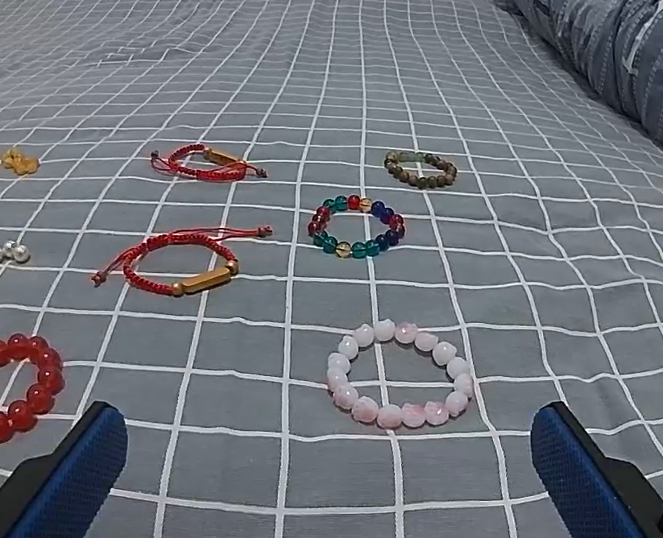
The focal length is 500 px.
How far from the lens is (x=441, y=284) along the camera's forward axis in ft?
1.007

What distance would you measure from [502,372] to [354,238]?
5.41 inches

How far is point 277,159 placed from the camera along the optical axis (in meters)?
0.414

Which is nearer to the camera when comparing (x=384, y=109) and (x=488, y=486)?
(x=488, y=486)

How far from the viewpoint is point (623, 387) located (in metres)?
0.249

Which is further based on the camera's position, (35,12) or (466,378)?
(35,12)

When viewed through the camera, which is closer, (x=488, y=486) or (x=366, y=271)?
(x=488, y=486)

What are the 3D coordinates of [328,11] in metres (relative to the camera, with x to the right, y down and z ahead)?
(-0.007, -0.513, 0.897)

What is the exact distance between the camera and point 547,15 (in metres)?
0.788

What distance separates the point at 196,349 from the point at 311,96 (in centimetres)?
39.7

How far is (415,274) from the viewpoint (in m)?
0.312

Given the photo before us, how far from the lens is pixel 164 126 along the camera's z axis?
1.528 ft

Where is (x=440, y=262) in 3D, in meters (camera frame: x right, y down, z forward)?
(0.072, -0.004, 0.324)

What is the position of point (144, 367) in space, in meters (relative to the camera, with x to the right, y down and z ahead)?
(-0.096, 0.051, 0.239)

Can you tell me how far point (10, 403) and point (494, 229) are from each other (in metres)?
0.337

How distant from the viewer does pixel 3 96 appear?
1.803 feet

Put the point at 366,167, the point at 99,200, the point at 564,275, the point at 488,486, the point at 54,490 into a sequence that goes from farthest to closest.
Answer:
1. the point at 366,167
2. the point at 99,200
3. the point at 564,275
4. the point at 488,486
5. the point at 54,490

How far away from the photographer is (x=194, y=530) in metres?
0.177

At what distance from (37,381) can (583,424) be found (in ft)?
0.950

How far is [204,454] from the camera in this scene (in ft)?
0.669

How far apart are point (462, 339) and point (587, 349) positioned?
0.083 m

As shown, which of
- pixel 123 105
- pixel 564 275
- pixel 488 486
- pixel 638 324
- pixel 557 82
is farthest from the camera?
pixel 557 82

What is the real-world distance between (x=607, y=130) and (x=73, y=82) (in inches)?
28.69
